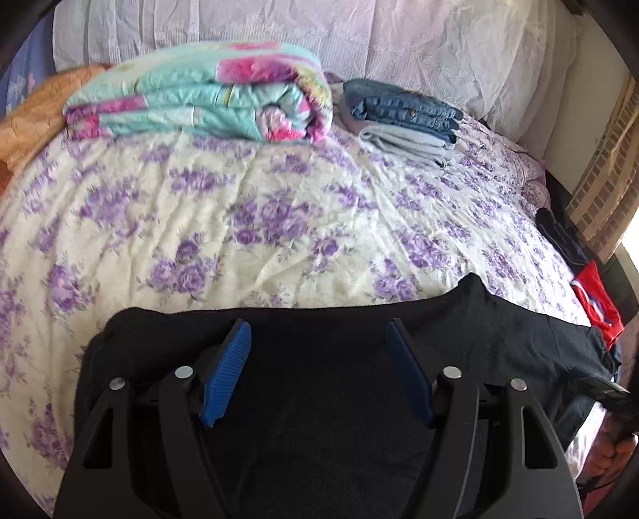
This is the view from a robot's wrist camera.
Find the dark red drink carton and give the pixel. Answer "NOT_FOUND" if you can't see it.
NOT_FOUND

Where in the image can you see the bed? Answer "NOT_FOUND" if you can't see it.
(280,207)

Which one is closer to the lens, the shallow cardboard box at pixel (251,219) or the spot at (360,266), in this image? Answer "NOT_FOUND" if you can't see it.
NOT_FOUND

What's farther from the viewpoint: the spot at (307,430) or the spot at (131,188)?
the spot at (131,188)

